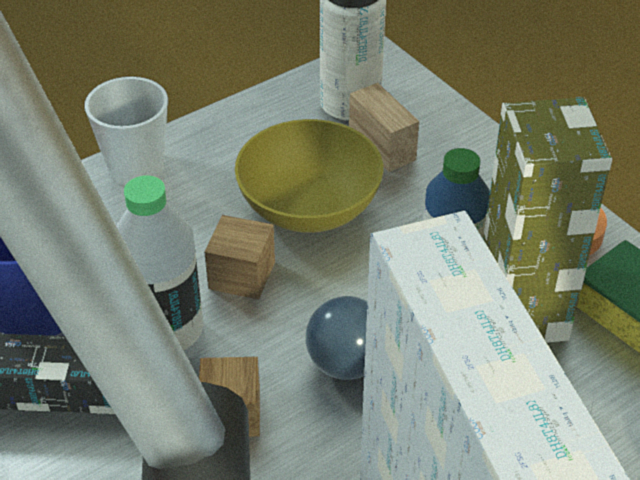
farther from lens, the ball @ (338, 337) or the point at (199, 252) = the point at (199, 252)
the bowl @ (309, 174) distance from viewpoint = 109.4cm
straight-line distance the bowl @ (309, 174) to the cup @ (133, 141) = 17.0cm
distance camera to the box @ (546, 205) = 83.9cm
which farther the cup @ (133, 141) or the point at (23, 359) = the cup @ (133, 141)
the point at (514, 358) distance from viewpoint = 57.8cm
